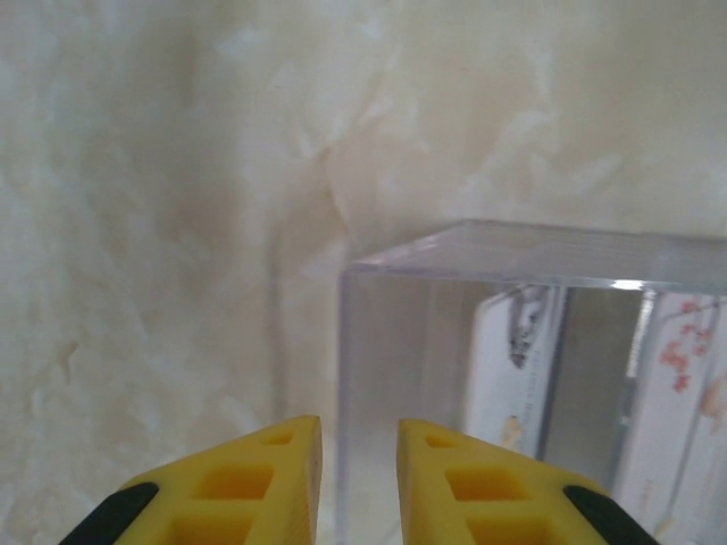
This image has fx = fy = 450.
* **estimated depth of pixel [133, 260] (centimeters):** 20.2
* **depth to pixel [310, 342] (centimeters):** 18.5
* **camera-to-pixel [72, 143] distance (centimeters):** 19.5
* **pixel [49, 432] depth estimate (centimeters):** 25.4
* **viewer distance to pixel [323, 73] (centimeters):** 15.4
